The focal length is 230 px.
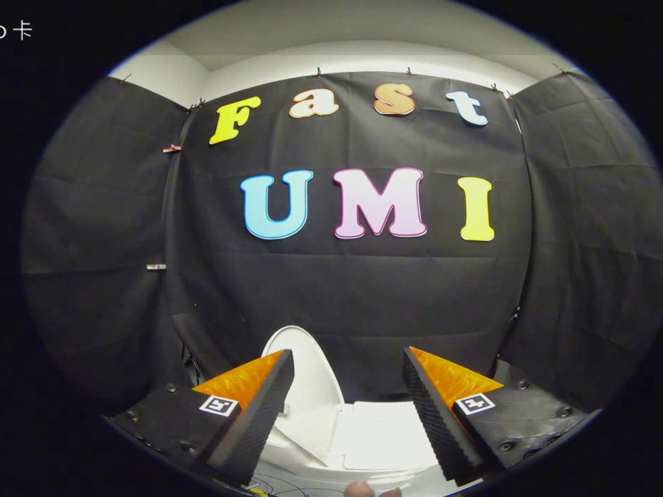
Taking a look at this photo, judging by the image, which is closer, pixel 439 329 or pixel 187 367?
pixel 439 329

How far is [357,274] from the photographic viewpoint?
88.1 cm

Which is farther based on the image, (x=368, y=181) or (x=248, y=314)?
(x=248, y=314)

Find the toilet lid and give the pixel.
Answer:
(311,376)

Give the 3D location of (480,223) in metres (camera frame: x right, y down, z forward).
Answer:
(0.620, -0.126, 0.799)

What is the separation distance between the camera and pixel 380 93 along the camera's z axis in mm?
855

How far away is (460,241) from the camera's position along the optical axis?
2.678 ft

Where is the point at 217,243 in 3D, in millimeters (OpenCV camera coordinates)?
(-531, -32, 964)

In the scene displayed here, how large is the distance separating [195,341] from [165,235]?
2.172ft

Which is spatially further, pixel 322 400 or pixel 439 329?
pixel 439 329

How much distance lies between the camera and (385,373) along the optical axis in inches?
34.40

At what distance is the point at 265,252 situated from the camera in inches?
36.65

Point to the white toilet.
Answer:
(380, 435)

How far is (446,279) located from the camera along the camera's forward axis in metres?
0.828

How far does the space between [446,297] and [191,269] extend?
120.4cm

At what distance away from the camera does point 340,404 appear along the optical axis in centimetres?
58.8

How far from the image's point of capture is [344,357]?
0.896 meters

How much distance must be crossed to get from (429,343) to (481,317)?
27.5cm

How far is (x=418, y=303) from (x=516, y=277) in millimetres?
508
